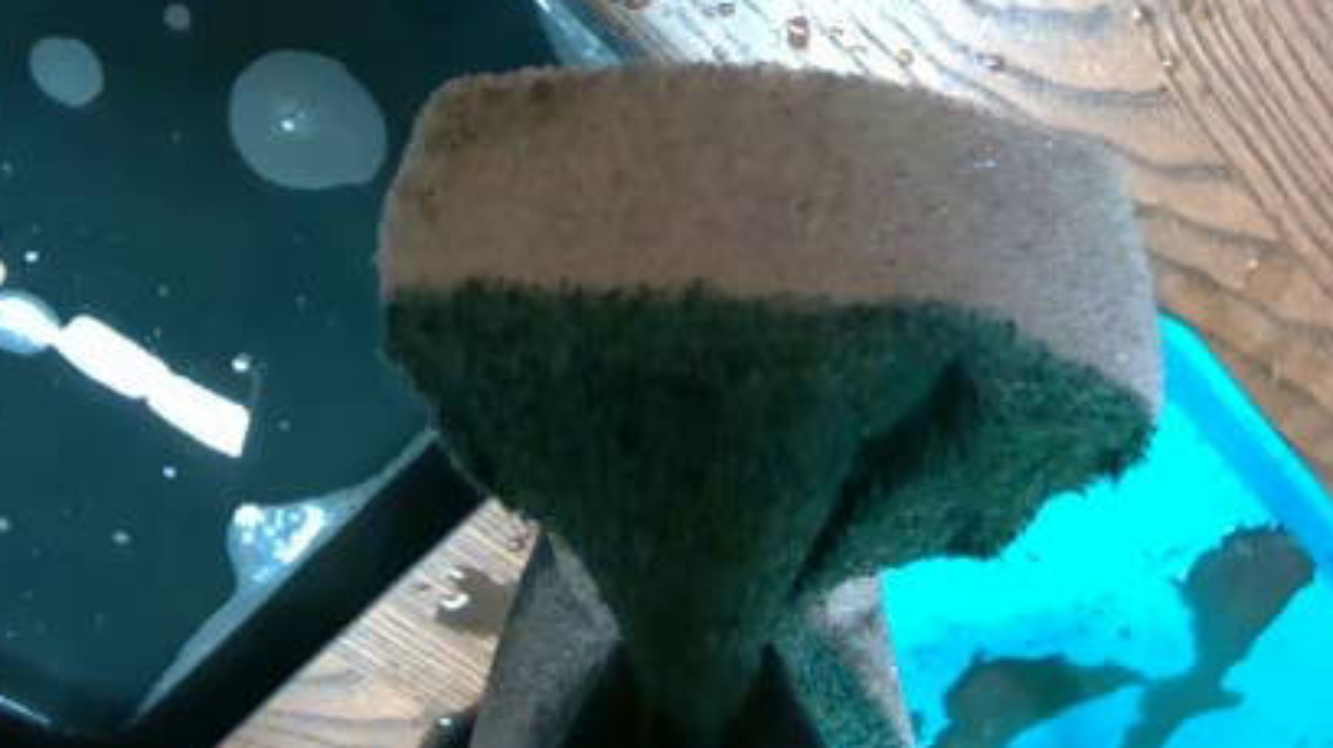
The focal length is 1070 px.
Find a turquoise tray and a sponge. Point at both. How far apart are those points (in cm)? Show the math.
Turquoise tray: pixel (1190, 684), depth ≈ 37.3 cm
Sponge: pixel (769, 285), depth ≈ 6.5 cm
Offset across the image ≈ 21.7 cm
Depth offset = 37.3 - 6.5 = 30.8 cm
Distance = √(offset across the image² + depth offset²) = √(21.7² + 30.8²) = 37.7 cm
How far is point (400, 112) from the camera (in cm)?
24.0
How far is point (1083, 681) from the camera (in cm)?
36.4
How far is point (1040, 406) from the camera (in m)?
0.073
